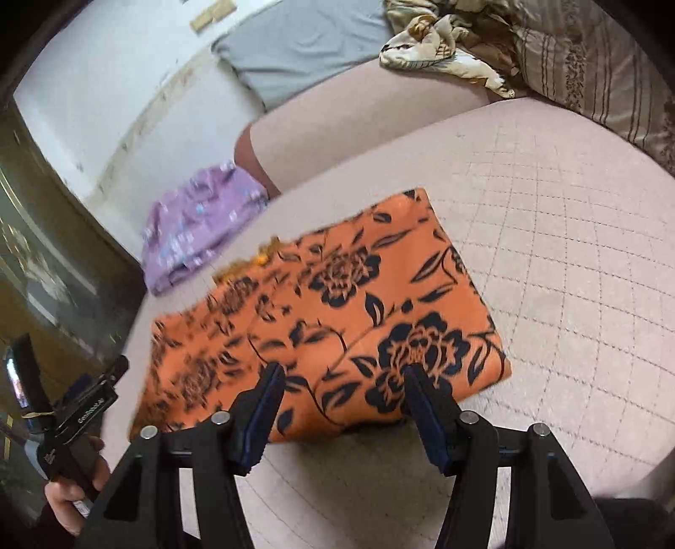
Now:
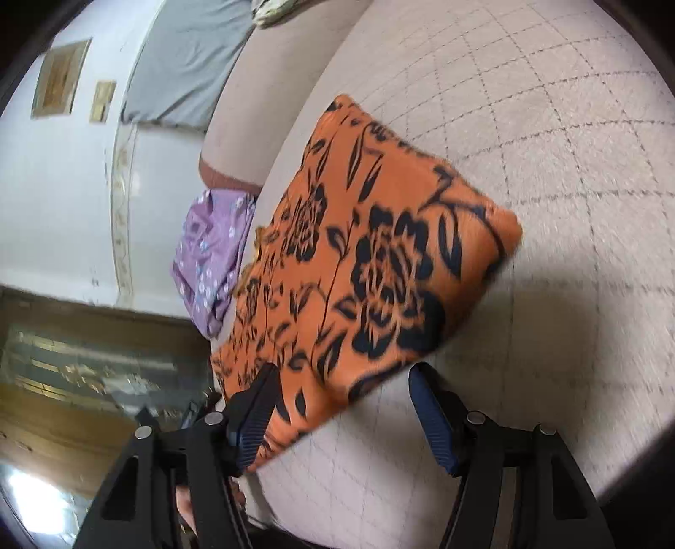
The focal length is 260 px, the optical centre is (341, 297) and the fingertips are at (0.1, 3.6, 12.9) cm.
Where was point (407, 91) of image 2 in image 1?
[471, 225]
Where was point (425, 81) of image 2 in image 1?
[489, 228]
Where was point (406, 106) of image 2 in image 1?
[465, 237]
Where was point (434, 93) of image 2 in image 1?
[491, 244]
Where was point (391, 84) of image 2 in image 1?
[459, 207]
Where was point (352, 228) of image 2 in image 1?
[398, 311]
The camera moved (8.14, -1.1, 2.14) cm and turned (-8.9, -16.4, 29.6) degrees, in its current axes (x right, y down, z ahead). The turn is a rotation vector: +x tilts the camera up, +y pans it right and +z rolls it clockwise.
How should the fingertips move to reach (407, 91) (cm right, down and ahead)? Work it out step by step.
Same point in image 1: (471, 225)
Lens distortion: significant, but it mostly cancels in the depth
Corrected for the turn = (471, 225) rotated by (8.9, 16.4, -29.6) degrees = (511, 66)
Parallax in x = 511 - 407 = 104 px
Pixels from centre = 511 - 341 = 170 px
Depth = (focal length × move right - pixels from centre × move ahead) / parallax = (260 × 8.14 - 170 × 2.14) / 104 = (2116.4 - 363.8) / 104 = 1752.6 / 104 = 16.9 cm
Right of the camera ≈ 5.8 cm
Down from the camera ≈ -17.9 cm
Offset = (right, down, depth) - fingertips = (5.8, -17.9, 16.9) - (0.1, 3.6, 12.9) = (5.7, -21.5, 4.0) cm
Between the fingers? no
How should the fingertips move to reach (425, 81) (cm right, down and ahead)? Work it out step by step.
Same point in image 1: (489, 228)
Lens distortion: significant, but it mostly cancels in the depth
Corrected for the turn = (489, 228) rotated by (8.9, 16.4, -29.6) degrees = (537, 52)
Parallax in x = 537 - 425 = 112 px
Pixels from centre = 537 - 341 = 196 px
Depth = (focal length × move right - pixels from centre × move ahead) / parallax = (260 × 8.14 - 196 × 2.14) / 112 = (2116.4 - 419.44) / 112 = 1696.96 / 112 = 15.2 cm
Right of the camera ≈ 7.0 cm
Down from the camera ≈ -17.9 cm
Offset = (right, down, depth) - fingertips = (7.0, -17.9, 15.2) - (0.1, 3.6, 12.9) = (6.9, -21.5, 2.3) cm
Between the fingers? no
